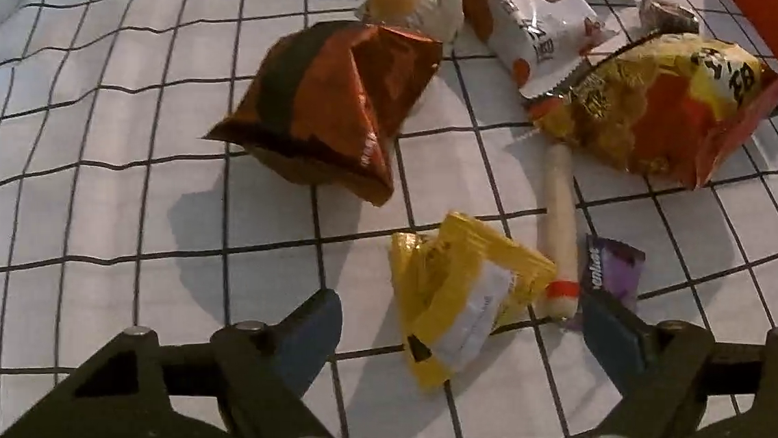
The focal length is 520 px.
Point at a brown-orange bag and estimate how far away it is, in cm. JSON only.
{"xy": [331, 107], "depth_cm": 17.6}
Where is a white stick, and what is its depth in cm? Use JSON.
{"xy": [557, 234], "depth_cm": 21.0}
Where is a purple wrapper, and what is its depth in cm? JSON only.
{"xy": [609, 275], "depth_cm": 20.3}
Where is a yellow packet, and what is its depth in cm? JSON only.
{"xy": [461, 309], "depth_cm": 16.2}
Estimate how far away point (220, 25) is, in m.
0.262
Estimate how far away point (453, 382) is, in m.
0.178
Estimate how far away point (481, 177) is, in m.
0.231
